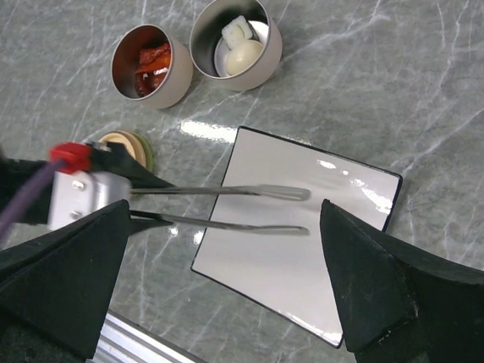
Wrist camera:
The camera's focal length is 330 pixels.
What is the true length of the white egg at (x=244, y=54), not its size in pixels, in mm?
approximately 56 millimeters
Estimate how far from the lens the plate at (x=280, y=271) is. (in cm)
approximately 42.7 centimeters
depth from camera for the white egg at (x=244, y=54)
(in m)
approximately 0.440 meters
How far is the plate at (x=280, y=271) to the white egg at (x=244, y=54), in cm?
approximately 28.7 centimeters
